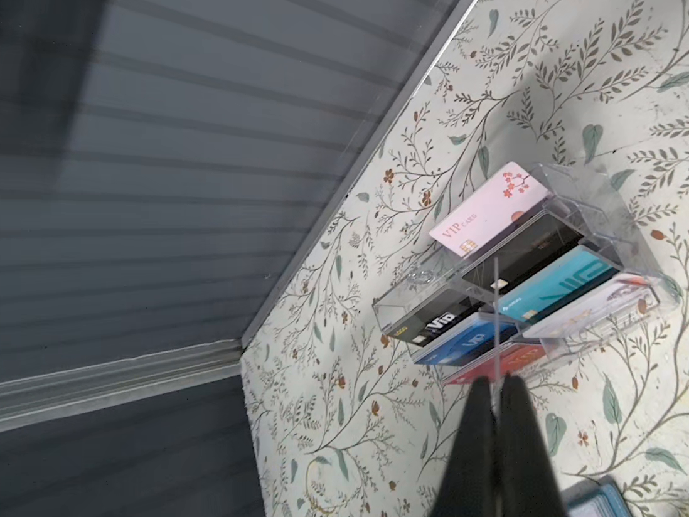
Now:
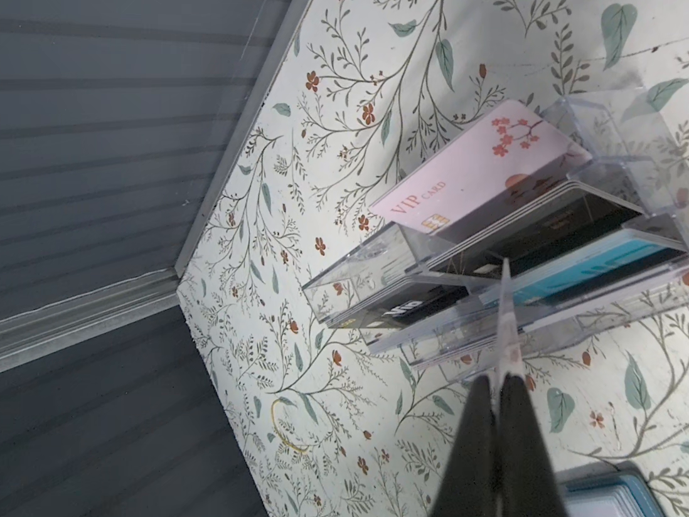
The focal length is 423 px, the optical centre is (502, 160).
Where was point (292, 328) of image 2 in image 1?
[340, 383]
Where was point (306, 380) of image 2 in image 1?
[344, 435]
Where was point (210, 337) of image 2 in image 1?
[262, 401]
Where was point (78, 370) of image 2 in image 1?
[149, 421]
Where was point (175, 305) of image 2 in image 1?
[236, 374]
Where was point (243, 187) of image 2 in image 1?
[320, 260]
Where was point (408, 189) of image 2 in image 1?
[454, 218]
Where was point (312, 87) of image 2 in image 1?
[388, 180]
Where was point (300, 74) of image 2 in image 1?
[381, 171]
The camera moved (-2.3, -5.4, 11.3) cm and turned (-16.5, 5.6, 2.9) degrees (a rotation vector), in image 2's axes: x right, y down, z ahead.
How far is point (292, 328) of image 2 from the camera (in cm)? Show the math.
Match in image 1: (340, 383)
Lens distortion: small, but non-square pixels can throw off triangulation
Depth ≈ 46.2 cm
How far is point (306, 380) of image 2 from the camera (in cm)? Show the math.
Match in image 1: (344, 435)
Lens distortion: small, but non-square pixels can throw off triangulation
Depth ≈ 46.1 cm
